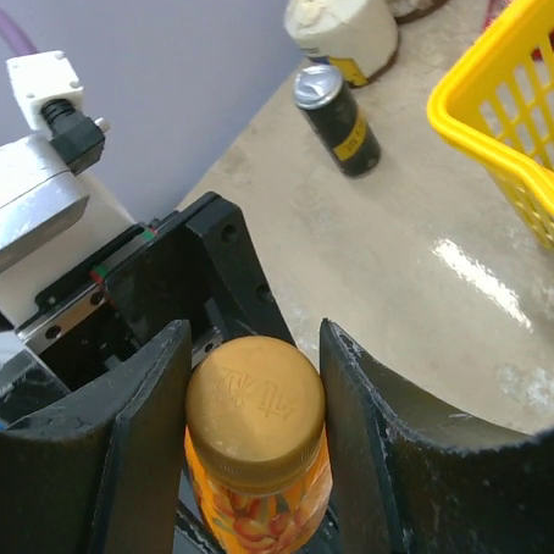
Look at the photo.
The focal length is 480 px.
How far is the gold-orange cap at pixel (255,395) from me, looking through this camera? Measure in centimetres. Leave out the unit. 12.2
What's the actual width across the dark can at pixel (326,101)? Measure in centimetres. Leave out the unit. 5.3
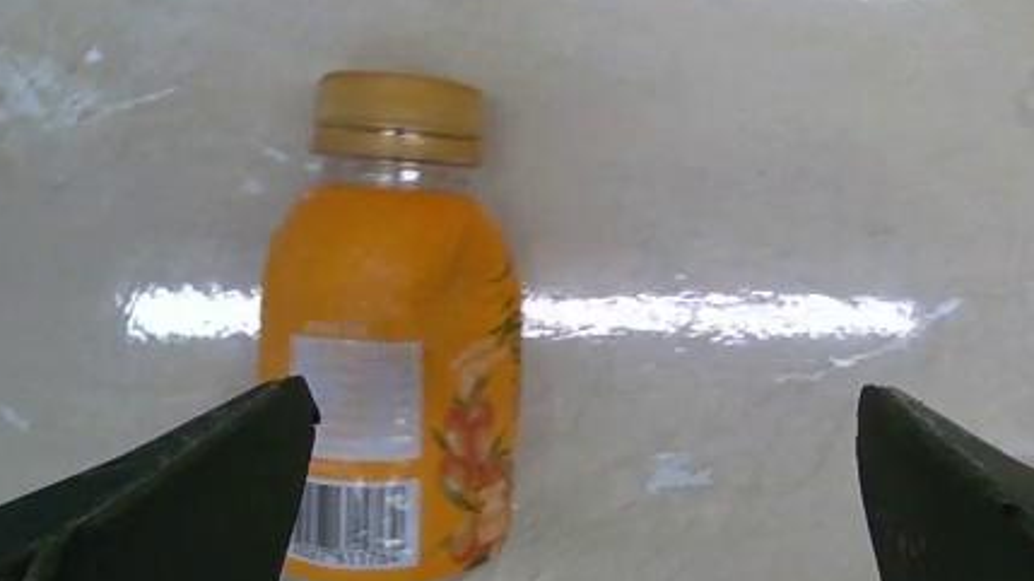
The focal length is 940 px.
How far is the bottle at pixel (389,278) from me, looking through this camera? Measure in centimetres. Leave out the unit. 20.2
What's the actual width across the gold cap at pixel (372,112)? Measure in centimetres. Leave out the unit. 1.8
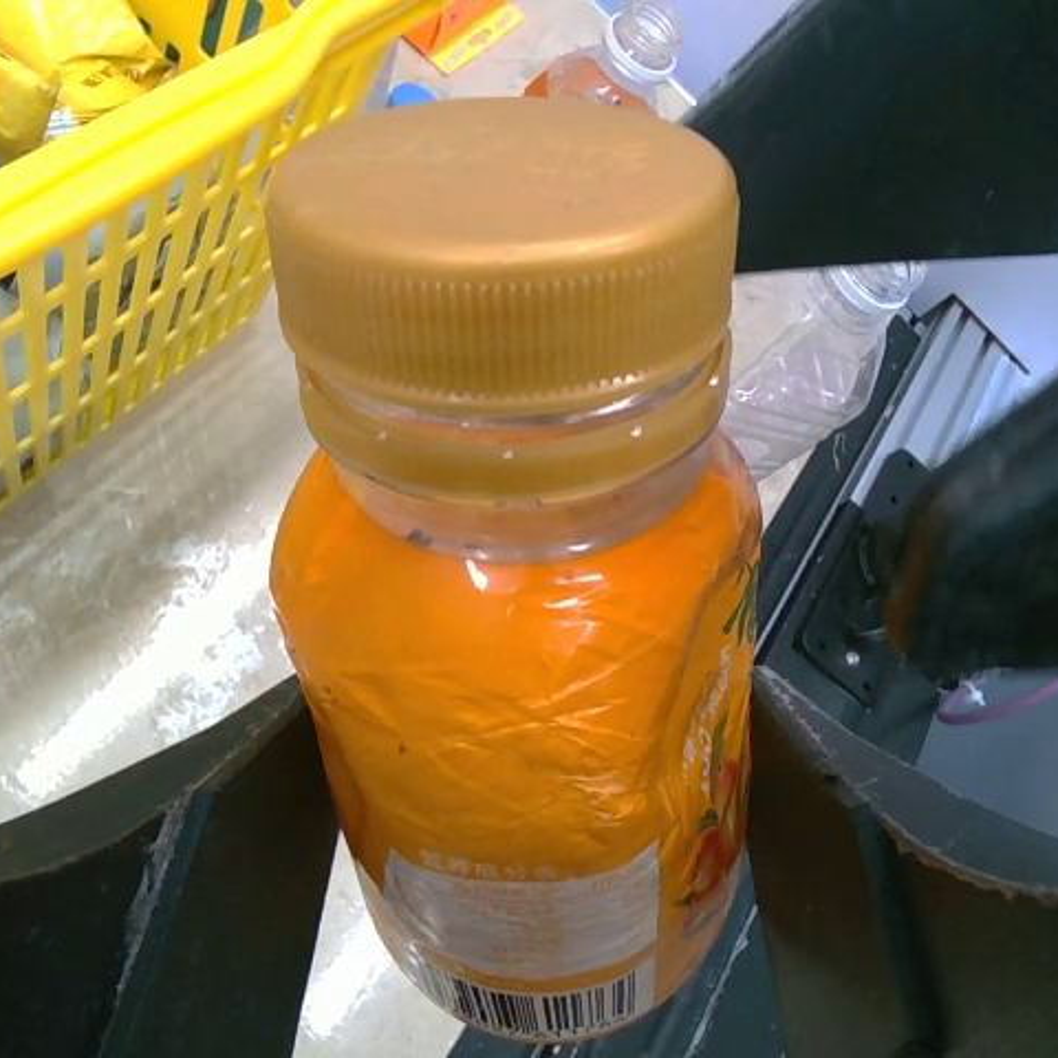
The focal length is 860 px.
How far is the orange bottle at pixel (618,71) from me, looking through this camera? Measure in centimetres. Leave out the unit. 33.6
